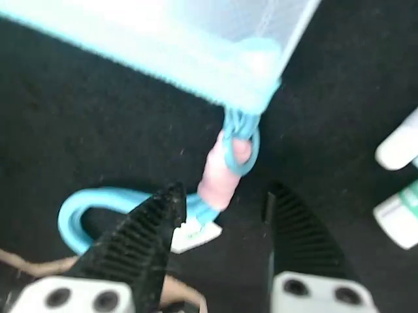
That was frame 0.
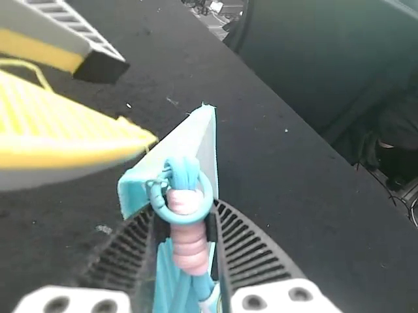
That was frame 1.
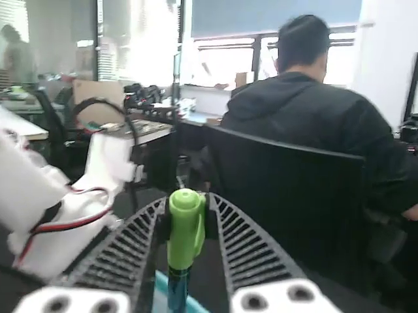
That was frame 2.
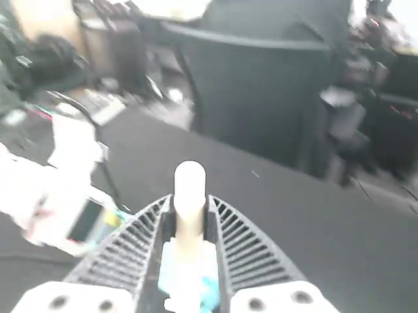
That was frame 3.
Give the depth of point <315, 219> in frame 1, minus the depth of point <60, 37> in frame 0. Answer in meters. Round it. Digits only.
0.25

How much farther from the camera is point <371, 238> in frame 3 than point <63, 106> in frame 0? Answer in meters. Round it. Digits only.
0.31

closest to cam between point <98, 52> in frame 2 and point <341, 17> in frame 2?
point <341, 17> in frame 2

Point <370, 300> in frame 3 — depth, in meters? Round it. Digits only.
0.36

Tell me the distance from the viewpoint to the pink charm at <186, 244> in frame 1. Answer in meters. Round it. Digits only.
0.12

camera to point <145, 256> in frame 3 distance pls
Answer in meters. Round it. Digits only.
0.09

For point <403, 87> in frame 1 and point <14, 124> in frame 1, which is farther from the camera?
point <403, 87> in frame 1

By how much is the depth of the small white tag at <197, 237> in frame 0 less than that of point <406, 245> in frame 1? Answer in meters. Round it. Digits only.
0.21

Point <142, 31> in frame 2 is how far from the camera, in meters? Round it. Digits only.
2.96

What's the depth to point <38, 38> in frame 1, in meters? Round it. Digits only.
0.10

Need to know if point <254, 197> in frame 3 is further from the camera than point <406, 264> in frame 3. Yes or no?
yes

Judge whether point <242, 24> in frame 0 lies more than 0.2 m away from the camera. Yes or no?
no

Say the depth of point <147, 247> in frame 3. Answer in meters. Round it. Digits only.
0.10

